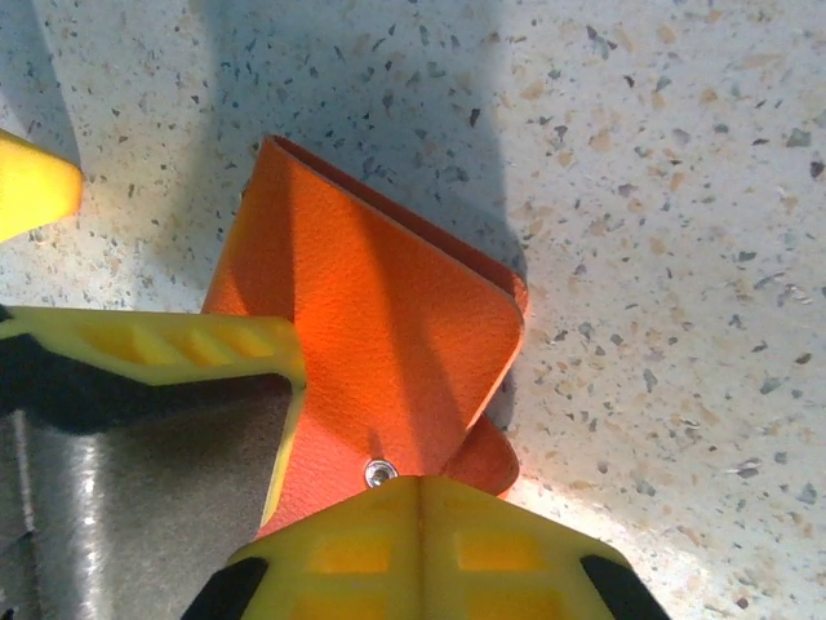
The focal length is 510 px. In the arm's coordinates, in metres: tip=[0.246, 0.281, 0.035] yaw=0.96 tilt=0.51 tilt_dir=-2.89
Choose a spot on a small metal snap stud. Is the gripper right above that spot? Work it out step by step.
Small metal snap stud: pixel (377, 472)
Spot straight below the gripper: (445, 475)
Gap right in the picture ≈ -0.016 m
Gap up in the picture ≈ -0.001 m
Picture right, in the arm's axes = (cos(yaw), sin(yaw)) = (cos(0.96), sin(0.96)) = (0.574, 0.819)
Picture up, in the arm's axes = (-sin(yaw), cos(yaw)) = (-0.819, 0.574)
Move = gap right · picture right + gap up · picture up = -0.016 · (0.574, 0.819) + (-0.001) · (-0.819, 0.574) = (-0.008, -0.014) m
New position = tip + move = (0.246, 0.281) + (-0.008, -0.014) = (0.238, 0.267) m
Length of the move = √((-0.008)² + (-0.014)²) = 0.016 m
Lined up (within 0.02 m)? 0.016 < 0.02, so yes
